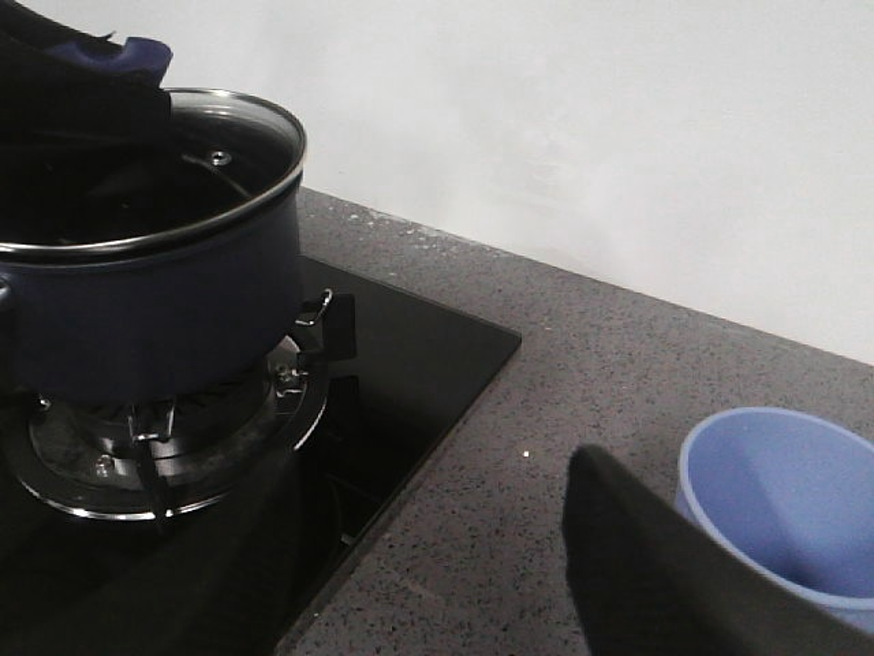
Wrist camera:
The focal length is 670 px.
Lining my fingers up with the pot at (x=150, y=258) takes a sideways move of 11.1cm left.
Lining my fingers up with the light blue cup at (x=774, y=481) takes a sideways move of 13.4cm right.
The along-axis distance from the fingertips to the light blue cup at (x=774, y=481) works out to 12.8cm.
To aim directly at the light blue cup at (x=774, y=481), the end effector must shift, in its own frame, down.
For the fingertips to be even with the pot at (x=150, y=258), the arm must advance 15.3cm.
